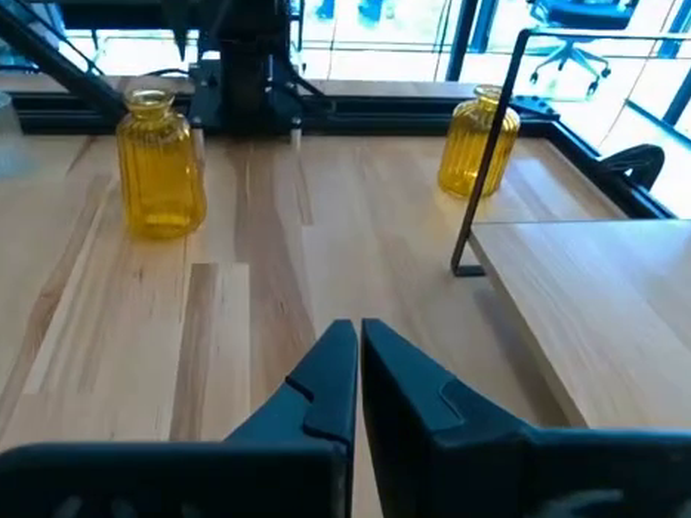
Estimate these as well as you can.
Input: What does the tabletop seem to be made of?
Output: Light-coloured wood
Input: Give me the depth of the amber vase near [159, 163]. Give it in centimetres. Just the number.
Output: 35.4
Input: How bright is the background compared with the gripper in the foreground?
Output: The background is very bright, while the gripper looks dark.
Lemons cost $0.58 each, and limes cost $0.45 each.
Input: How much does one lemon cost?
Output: One lemon costs $0.58.
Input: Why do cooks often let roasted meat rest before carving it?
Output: Resting helps the meat hold on to its juices when it is cut.
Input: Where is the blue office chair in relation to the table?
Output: The chair is on the floor beyond the far edge of the table.
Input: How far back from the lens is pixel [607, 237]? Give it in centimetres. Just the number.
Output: 36.8
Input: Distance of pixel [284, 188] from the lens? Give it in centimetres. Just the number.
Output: 46.0
